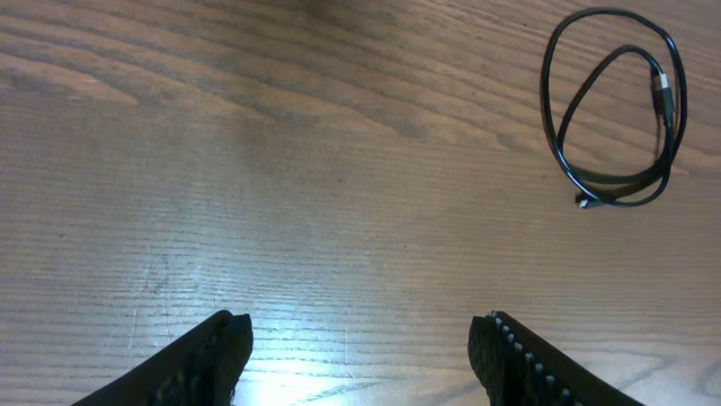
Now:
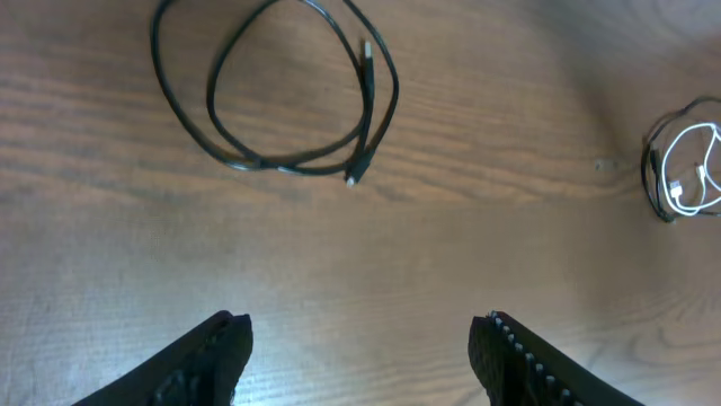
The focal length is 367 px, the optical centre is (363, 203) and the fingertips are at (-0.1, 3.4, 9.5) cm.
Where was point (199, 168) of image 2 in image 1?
[322, 92]
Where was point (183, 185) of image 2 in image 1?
[304, 107]
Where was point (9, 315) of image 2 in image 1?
[150, 210]
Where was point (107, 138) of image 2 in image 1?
[240, 51]
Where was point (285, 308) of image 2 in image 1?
[388, 247]
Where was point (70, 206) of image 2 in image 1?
[204, 115]
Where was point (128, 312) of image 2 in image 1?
[245, 226]
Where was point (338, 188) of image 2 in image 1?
[457, 130]
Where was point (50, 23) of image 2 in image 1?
out of view
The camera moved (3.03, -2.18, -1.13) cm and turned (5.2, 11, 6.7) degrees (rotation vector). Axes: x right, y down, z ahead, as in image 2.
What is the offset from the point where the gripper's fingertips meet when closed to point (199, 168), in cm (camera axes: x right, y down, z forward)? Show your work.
Same point in image 1: (322, 92)
Lens distortion: small
Without the rotation = (322, 92) rotated by (-5.2, -11, -6.7) degrees = (239, 133)
Disparity in x = 239 - 199 = 40 px
Pixels from centre = 239 - 363 = -124 px
Depth = (focal length * move right - pixels from centre * move ahead) / disparity = (367 * 3.03 - (-124) * (-1.13)) / 40 = (1112.01 - 140.12) / 40 = 971.89 / 40 = 24.3 cm
Right of the camera = (x - centre x) * depth / focal length = (199 - 363) * 24.3 / 367 = -10.9 cm
Down from the camera = (y - centre y) * depth / focal length = (168 - 203) * 24.3 / 367 = -2.3 cm
Offset = (right, down, depth) - fingertips = (-10.9, -2.3, 24.3) - (-0.1, 3.4, 9.5) = (-10.8, -5.7, 14.8) cm
Between the fingers? no
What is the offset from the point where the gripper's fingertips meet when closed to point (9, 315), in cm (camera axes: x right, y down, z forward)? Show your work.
Same point in image 1: (150, 210)
Lens distortion: small
Without the rotation = (150, 210) rotated by (-5.2, -11, -6.7) degrees = (45, 280)
Disparity in x = 45 - 9 = 36 px
Pixels from centre = 45 - 363 = -318 px
Depth = (focal length * move right - pixels from centre * move ahead) / disparity = (367 * 3.03 - (-318) * (-1.13)) / 36 = (1112.01 - 359.34) / 36 = 752.67 / 36 = 20.9 cm
Right of the camera ≈ -20.4 cm
Down from the camera ≈ 6.4 cm
Offset = (right, down, depth) - fingertips = (-20.4, 6.4, 20.9) - (-0.1, 3.4, 9.5) = (-20.3, 3.0, 11.4) cm
Between the fingers? no
